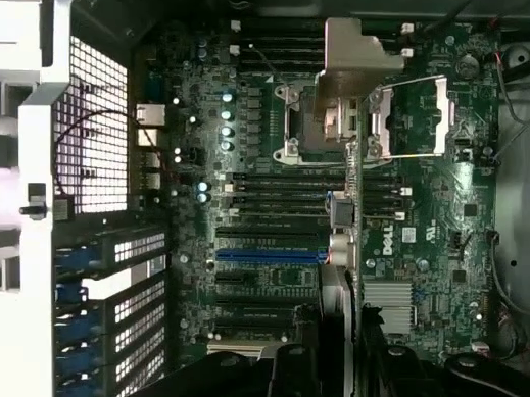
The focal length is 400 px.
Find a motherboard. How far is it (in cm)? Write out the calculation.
Pixel: (254, 194)
Edges: (157, 191), (494, 191)
Apparent size = 494 − 157 = 337 px
Real size ≈ 29.4 cm
Distance from the camera = focal length × real size ÷ apparent size = 400 × 29.4 ÷ 337 = 34.9 cm
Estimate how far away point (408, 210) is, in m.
0.349
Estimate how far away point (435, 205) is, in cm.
35.1
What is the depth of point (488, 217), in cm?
35.0
